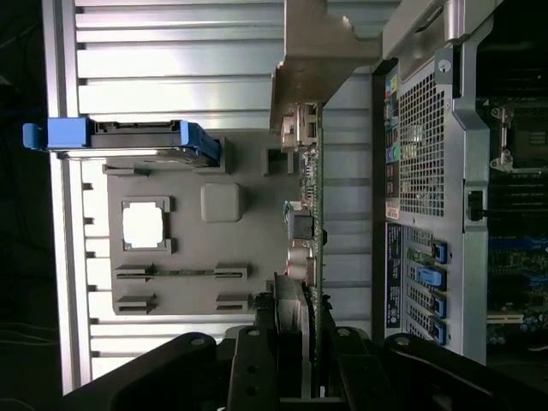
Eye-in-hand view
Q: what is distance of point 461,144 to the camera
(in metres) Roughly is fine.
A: 0.22
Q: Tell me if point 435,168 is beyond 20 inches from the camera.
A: no
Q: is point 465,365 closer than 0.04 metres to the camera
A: no
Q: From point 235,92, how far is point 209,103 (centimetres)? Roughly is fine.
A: 3
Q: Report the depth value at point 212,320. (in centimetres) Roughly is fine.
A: 40
